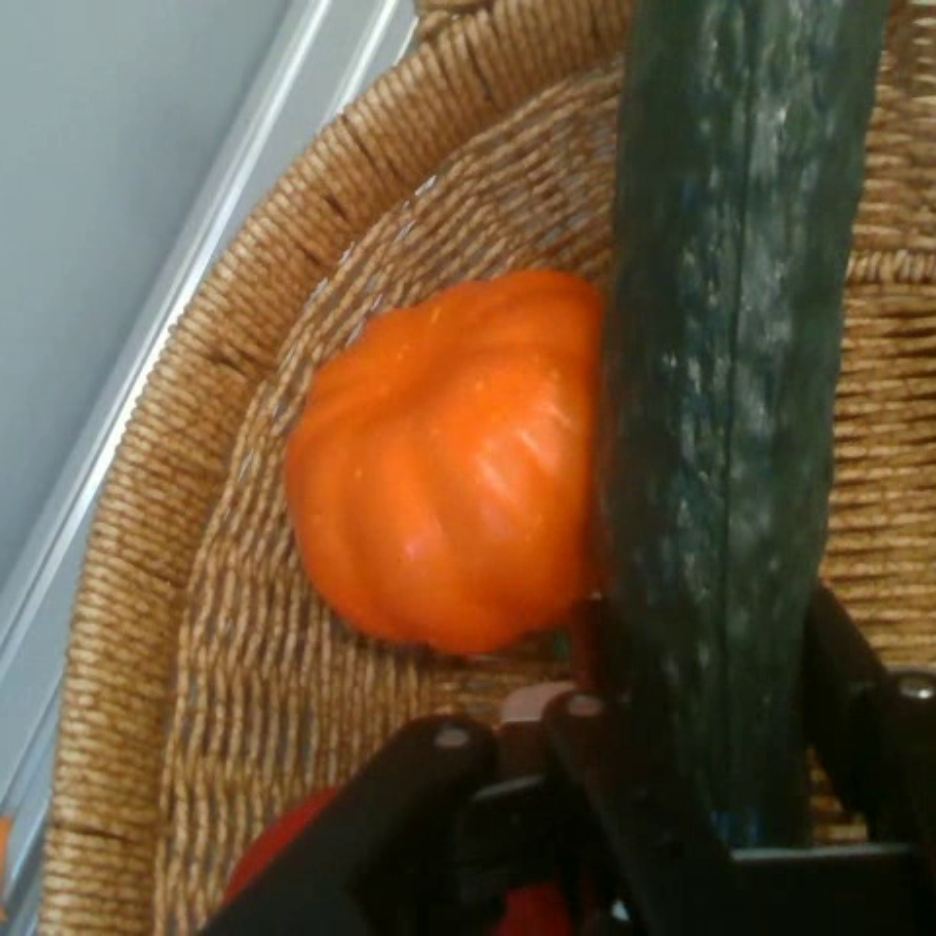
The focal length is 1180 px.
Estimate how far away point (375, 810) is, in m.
0.120
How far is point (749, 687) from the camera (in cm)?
16.0
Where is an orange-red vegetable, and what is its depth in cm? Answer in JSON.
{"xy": [437, 467], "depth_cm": 20.6}
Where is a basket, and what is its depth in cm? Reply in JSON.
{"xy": [221, 701], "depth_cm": 23.8}
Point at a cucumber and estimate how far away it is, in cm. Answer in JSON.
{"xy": [749, 96], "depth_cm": 15.1}
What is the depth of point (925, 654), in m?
0.225
